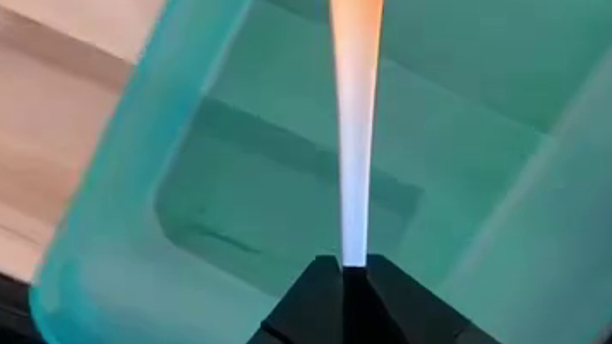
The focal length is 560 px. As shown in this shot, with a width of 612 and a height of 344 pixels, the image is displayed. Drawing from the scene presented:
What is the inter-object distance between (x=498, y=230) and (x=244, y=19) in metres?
0.11

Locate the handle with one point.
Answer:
[355,185]

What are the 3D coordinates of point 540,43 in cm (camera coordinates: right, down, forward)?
(7.5, -4.1, 17.8)

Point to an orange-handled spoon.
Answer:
[352, 65]

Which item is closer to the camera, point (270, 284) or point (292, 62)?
point (292, 62)

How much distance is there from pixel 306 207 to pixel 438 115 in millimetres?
55

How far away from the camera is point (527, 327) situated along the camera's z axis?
20.3cm

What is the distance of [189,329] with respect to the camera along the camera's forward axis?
0.698 ft

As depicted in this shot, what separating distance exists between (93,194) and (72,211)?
0.01m

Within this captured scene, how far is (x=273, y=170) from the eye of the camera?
0.19 m

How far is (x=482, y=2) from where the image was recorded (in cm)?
17.6

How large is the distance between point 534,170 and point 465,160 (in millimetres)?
23

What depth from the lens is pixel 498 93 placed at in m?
0.18

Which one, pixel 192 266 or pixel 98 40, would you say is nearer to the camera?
pixel 98 40

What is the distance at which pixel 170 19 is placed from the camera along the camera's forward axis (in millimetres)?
183

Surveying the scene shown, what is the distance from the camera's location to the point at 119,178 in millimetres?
199

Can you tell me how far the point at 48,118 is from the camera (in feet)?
0.64

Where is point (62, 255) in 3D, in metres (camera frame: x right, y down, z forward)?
(-0.092, 0.032, 0.208)
